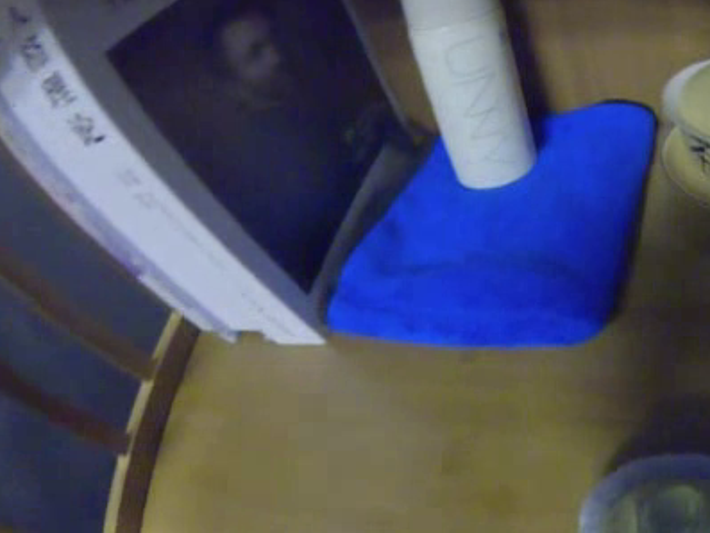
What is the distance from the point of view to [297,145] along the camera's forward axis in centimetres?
28.7

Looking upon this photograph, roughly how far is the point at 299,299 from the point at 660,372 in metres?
0.174

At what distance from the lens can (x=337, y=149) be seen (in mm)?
315

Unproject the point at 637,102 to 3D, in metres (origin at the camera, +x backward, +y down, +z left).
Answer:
(-0.269, -0.104, -0.137)

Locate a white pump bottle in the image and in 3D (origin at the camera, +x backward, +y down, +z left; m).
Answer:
[465, 56], at (-0.244, -0.107, -0.038)

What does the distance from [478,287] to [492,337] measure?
25mm

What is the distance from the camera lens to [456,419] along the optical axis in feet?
0.730

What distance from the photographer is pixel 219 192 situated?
0.796 ft

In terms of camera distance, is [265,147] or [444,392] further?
[265,147]

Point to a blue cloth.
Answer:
(501, 235)

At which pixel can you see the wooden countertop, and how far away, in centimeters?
(385,476), 22.4 centimeters

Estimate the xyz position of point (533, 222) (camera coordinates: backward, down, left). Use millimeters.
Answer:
(-250, -23, -80)

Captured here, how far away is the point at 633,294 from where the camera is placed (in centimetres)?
21.6

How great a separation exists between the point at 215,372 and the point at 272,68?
0.180m

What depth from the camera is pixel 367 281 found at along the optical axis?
26.5 cm

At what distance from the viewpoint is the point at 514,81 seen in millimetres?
255

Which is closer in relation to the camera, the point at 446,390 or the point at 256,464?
the point at 446,390

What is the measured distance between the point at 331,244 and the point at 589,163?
0.139m

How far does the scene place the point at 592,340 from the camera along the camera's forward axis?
212 mm

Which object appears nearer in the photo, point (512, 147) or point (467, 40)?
point (467, 40)
